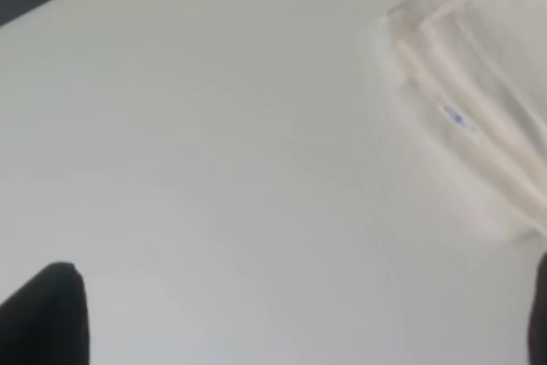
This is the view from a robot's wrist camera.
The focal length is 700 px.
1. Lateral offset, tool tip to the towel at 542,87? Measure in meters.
right by 0.145
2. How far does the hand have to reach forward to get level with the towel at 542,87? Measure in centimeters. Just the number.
27.0
